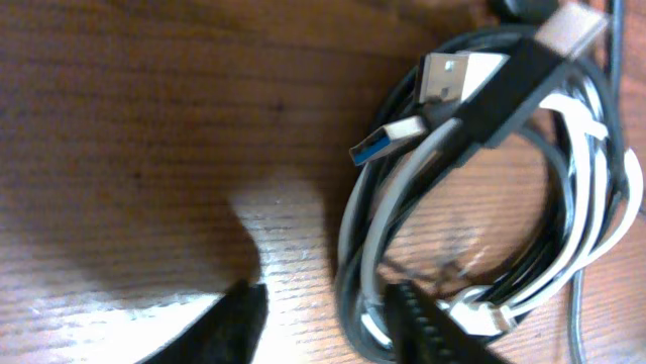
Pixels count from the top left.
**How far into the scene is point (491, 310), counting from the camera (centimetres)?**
That's 12.8cm.

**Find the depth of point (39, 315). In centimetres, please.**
Depth: 8.0cm.

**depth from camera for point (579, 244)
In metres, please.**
Roughly 0.133m from the viewpoint.

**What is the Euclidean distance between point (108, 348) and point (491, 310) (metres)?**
Just about 0.131m.

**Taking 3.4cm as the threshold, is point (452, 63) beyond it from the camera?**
yes

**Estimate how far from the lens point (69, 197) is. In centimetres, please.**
About 7.4cm from the camera.

